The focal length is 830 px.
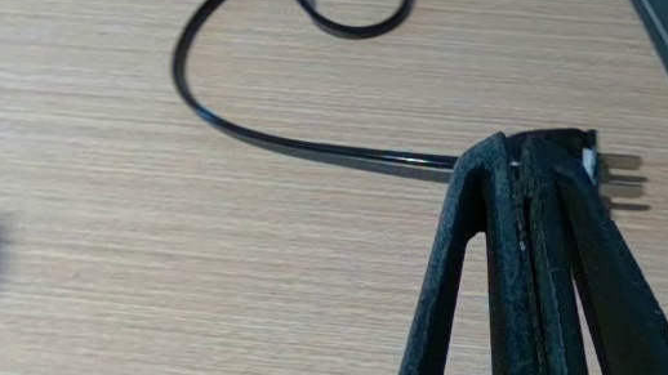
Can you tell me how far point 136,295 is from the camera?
0.268 meters

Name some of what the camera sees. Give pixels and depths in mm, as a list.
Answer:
- small black plug [617,175]: 277 mm

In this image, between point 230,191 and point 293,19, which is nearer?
point 230,191

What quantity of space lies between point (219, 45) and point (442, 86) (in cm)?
9.3

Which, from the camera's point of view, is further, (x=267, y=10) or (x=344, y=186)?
(x=267, y=10)

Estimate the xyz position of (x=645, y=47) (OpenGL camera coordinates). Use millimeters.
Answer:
(124, 56, -317)

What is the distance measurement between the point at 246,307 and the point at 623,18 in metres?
0.192

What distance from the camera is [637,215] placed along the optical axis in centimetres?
26.8

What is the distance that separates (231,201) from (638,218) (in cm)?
13.7

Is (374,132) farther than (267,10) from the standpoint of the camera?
No

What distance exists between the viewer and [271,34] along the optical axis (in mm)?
343

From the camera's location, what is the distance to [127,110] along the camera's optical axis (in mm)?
324

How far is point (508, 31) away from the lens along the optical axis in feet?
1.081

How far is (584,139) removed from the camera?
259 millimetres

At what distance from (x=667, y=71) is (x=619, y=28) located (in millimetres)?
29

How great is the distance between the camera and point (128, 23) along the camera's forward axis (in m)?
0.357

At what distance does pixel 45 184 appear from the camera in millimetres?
303

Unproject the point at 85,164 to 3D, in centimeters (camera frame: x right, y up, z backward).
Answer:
(-8.6, 0.8, -30.8)
